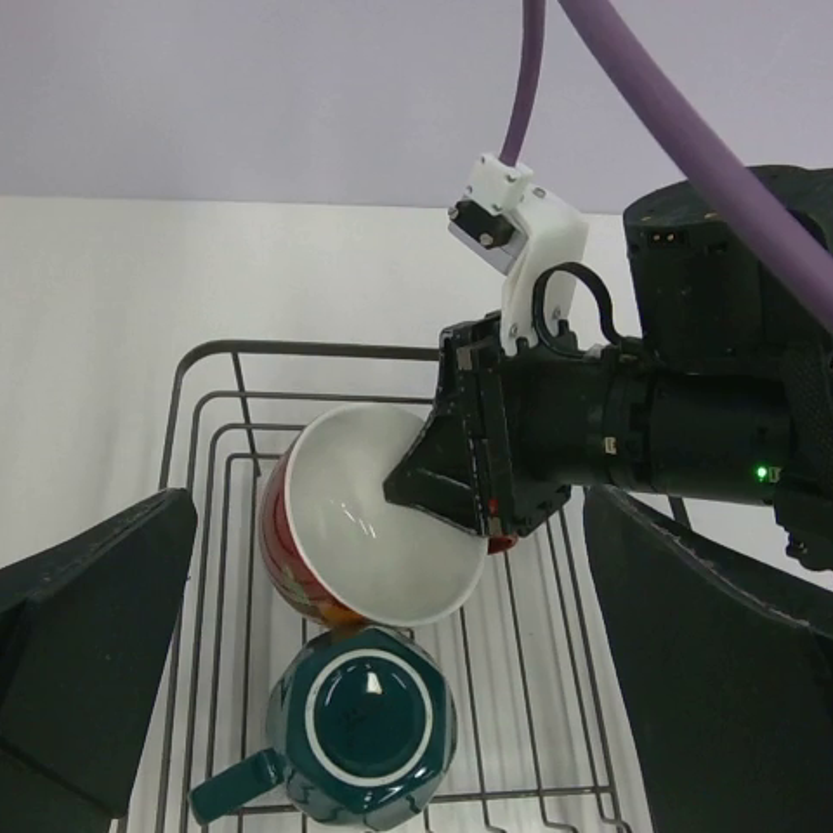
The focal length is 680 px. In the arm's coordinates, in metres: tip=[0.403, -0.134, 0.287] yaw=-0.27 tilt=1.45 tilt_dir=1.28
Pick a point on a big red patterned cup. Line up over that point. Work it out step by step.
Big red patterned cup: at (351, 559)
Spot straight below the gripper: (337, 653)
Gap right in the image: about 0.010 m
Gap up in the image: about 0.065 m
Image right, in the arm's axes = (cos(yaw), sin(yaw)) = (cos(-0.27), sin(-0.27)) = (0.964, -0.267)
Image up, in the arm's axes = (-sin(yaw), cos(yaw)) = (0.267, 0.964)
Move = gap right * image right + gap up * image up = 0.010 * (0.964, -0.267) + 0.065 * (0.267, 0.964) = (0.027, 0.060) m
Goal = tip + move = (0.403, -0.134) + (0.027, 0.060) = (0.430, -0.074) m
Distance to move = sqrt(0.027^2 + 0.060^2) = 0.066 m
Lined up already (within 0.02 m)? 0.066 >= 0.02, so no
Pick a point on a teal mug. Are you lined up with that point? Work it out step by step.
Teal mug: at (360, 721)
Spot straight below the gripper: (337, 653)
Gap right in the image: about 0.010 m
Gap up in the image: about -0.023 m
Image right, in the arm's axes = (cos(yaw), sin(yaw)) = (cos(-0.27), sin(-0.27)) = (0.964, -0.267)
Image up, in the arm's axes = (-sin(yaw), cos(yaw)) = (0.267, 0.964)
Move = gap right * image right + gap up * image up = 0.010 * (0.964, -0.267) + (-0.023) * (0.267, 0.964) = (0.003, -0.025) m
Goal = tip + move = (0.403, -0.134) + (0.003, -0.025) = (0.406, -0.159) m
Distance to move = sqrt(0.003^2 + (-0.025)^2) = 0.025 m
Lined up (within 0.02 m)? 0.025 >= 0.02, so no
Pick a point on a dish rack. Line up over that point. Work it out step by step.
Dish rack: at (521, 667)
Spot straight below the gripper: (337, 653)
Gap right in the image: about 0.117 m
Gap up in the image: about 0.029 m, after correcting for the viewing angle (in raw pixels, the point is below the landing spot)
Image right, in the arm's axes = (cos(yaw), sin(yaw)) = (cos(-0.27), sin(-0.27)) = (0.964, -0.267)
Image up, in the arm's axes = (-sin(yaw), cos(yaw)) = (0.267, 0.964)
Move = gap right * image right + gap up * image up = 0.117 * (0.964, -0.267) + 0.029 * (0.267, 0.964) = (0.121, -0.003) m
Goal = tip + move = (0.403, -0.134) + (0.121, -0.003) = (0.524, -0.137) m
Distance to move = sqrt(0.121^2 + (-0.003)^2) = 0.121 m
Lined up already (within 0.02 m)? 0.121 >= 0.02, so no
